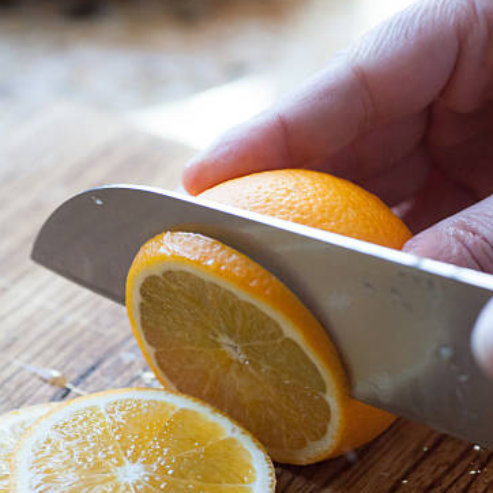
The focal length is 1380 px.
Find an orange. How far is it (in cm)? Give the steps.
Pixel: (258, 319)
Edge pixels: (236, 180), (282, 460)
Size in the image = sqrt((282 - 236)^2 + (460 - 180)^2) = 284 px
True size ≈ 7.2 cm
Depth = focal length * true size / size in the image = 1380 * 7.2 / 284 = 35.0 cm
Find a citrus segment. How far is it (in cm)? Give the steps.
Pixel: (140, 475)
Edge pixels: (12, 470), (271, 484)
Size in the image = sqrt((271 - 12)^2 + (484 - 470)^2) = 259 px
True size ≈ 6.4 cm
Depth = focal length * true size / size in the image = 1380 * 6.4 / 259 = 34.1 cm
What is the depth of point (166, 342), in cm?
36.5
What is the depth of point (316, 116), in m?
0.393
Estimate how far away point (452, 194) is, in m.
0.440
